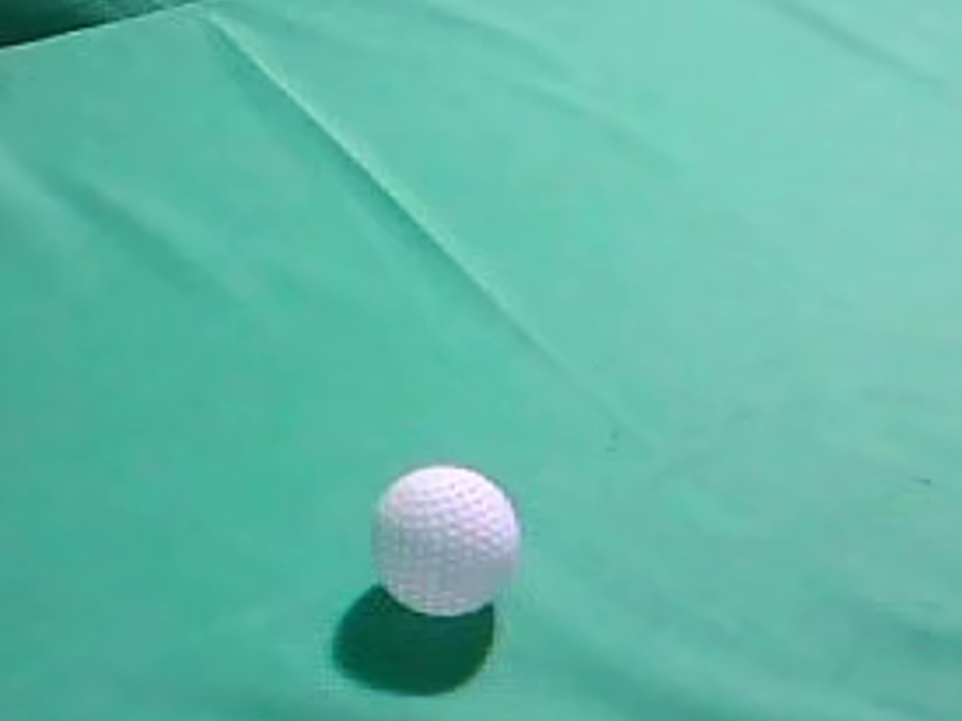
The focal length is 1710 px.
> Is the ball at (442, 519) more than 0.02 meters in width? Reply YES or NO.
YES
